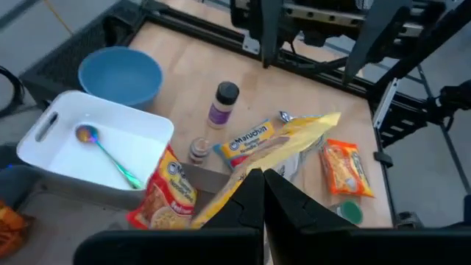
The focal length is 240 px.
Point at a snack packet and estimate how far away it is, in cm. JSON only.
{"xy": [347, 180], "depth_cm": 52.5}
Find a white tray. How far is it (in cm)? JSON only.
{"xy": [136, 132], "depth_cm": 46.9}
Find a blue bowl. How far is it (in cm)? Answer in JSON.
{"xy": [120, 73], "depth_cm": 51.0}
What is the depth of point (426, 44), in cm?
59.3
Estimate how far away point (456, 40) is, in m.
3.432
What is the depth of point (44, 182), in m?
0.377
